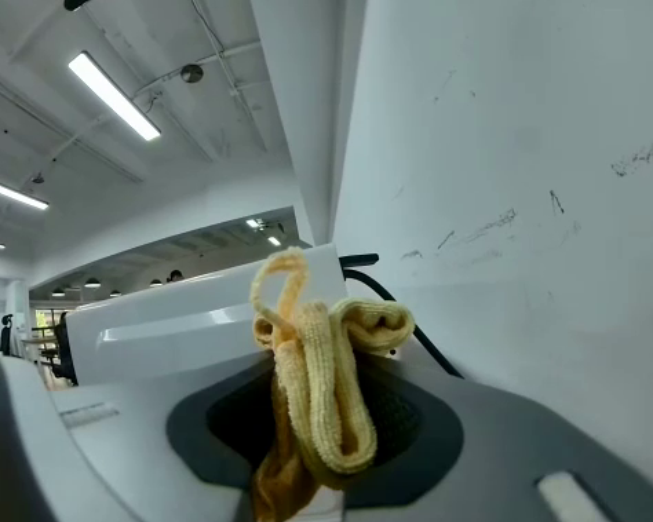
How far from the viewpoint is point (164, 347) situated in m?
0.12

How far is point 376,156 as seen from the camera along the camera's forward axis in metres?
0.36

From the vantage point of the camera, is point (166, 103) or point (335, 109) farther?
point (166, 103)

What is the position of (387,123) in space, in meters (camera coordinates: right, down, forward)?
(0.095, -0.208, 0.275)

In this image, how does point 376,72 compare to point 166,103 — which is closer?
point 376,72

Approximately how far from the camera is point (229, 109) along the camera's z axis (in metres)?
2.06

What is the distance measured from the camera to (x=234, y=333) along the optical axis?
12.6 cm

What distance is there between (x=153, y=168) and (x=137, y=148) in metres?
0.58

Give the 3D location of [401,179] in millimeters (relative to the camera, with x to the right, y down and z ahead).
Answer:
(113, -121, 290)

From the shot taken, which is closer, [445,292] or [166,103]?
[445,292]

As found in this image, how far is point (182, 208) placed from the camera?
2763mm

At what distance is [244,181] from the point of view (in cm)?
280.7

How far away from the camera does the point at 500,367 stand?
153 mm

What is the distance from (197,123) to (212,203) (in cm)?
113.6

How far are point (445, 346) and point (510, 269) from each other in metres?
0.16

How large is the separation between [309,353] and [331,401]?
1.9 centimetres

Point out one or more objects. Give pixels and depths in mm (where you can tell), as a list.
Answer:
- black power cable (433, 350)
- microwave (182, 313): 129 mm
- cloth (327, 380): 68 mm

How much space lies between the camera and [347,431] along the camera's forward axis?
0.06 metres
